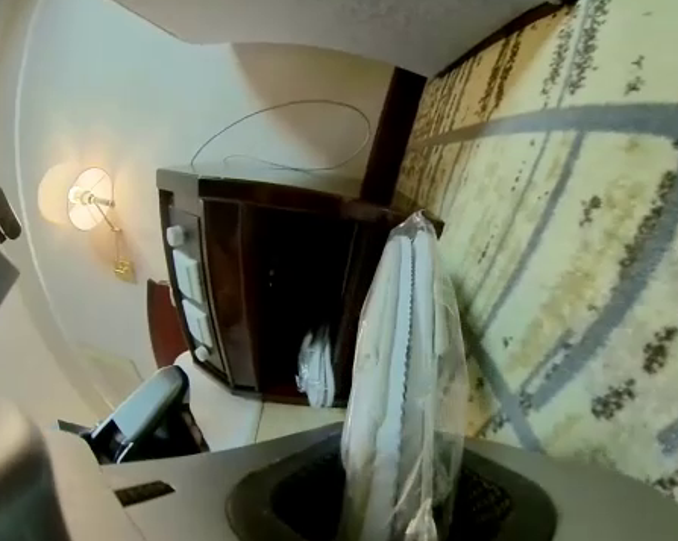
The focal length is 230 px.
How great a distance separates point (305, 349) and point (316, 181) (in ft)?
1.878

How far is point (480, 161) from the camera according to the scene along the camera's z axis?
0.839ft

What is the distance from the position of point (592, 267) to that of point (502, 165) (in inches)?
6.46

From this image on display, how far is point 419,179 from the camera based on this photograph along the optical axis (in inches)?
20.00

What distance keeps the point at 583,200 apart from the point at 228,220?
1.391ft

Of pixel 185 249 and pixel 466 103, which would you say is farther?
pixel 185 249

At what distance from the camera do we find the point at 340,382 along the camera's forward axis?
48.6 centimetres

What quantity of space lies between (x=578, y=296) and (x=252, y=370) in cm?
58.4

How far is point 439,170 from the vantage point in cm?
39.3

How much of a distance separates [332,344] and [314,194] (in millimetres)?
352

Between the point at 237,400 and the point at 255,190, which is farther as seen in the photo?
the point at 237,400

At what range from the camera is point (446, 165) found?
362 millimetres

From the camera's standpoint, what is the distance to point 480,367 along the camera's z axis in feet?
0.585

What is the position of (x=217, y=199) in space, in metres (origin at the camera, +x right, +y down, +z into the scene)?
(-0.183, -0.108, 0.341)

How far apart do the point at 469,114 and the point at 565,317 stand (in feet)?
1.171

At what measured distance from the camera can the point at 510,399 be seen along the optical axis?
0.424ft

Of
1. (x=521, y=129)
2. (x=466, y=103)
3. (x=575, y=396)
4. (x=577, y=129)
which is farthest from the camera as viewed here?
(x=466, y=103)

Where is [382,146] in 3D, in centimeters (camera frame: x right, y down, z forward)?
(13.3, -43.2, 75.3)

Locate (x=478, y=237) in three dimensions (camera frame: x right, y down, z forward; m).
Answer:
(0.156, -0.043, 0.232)

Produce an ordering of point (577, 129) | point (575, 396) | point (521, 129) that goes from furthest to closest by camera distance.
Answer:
point (521, 129), point (577, 129), point (575, 396)

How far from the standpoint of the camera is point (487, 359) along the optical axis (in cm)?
17.0

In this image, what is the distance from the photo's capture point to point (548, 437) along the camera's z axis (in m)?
0.084
